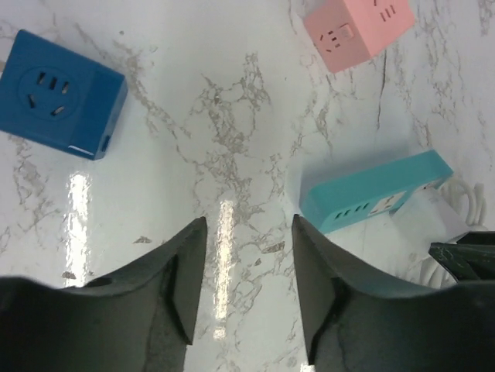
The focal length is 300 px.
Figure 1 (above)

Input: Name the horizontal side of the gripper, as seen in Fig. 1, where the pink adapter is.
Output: right
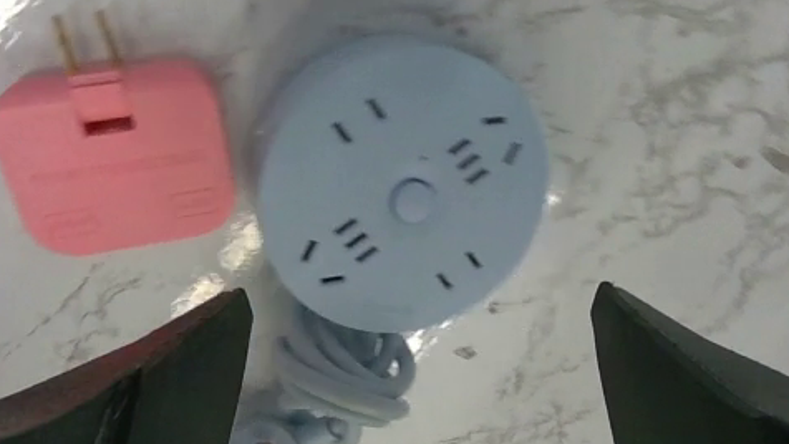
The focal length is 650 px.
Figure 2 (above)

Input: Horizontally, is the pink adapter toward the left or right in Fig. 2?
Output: left
